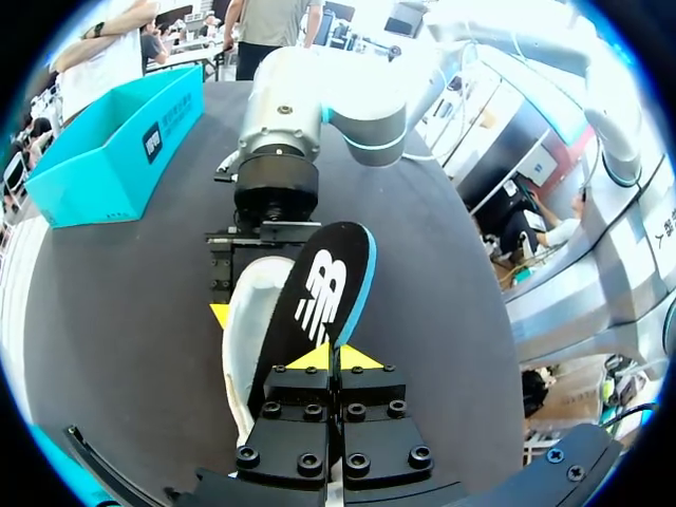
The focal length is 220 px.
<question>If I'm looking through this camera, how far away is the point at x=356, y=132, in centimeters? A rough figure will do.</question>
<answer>approximately 26 centimeters</answer>
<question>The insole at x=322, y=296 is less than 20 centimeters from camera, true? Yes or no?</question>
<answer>yes</answer>
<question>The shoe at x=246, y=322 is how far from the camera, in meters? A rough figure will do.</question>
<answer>approximately 0.14 meters</answer>
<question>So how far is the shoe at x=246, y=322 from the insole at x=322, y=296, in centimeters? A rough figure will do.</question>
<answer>approximately 6 centimeters</answer>
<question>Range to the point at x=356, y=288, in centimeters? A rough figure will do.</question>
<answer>approximately 12 centimeters</answer>
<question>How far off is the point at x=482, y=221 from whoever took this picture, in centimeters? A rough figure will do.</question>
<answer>approximately 172 centimeters</answer>
